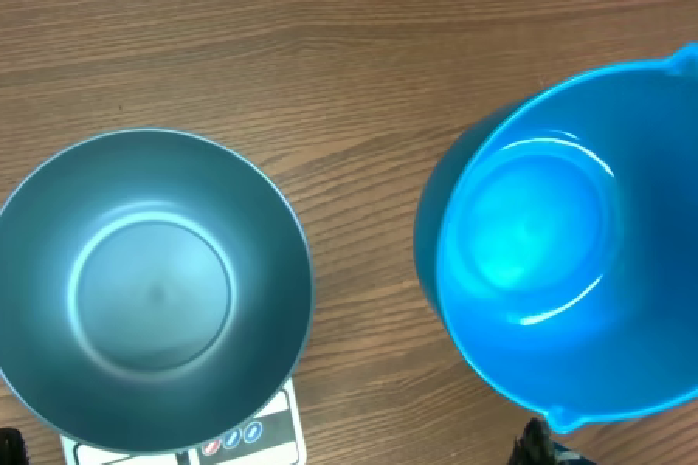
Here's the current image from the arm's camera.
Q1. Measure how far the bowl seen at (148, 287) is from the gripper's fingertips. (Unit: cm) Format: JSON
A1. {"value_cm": 23.8}

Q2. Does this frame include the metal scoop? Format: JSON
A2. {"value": false}

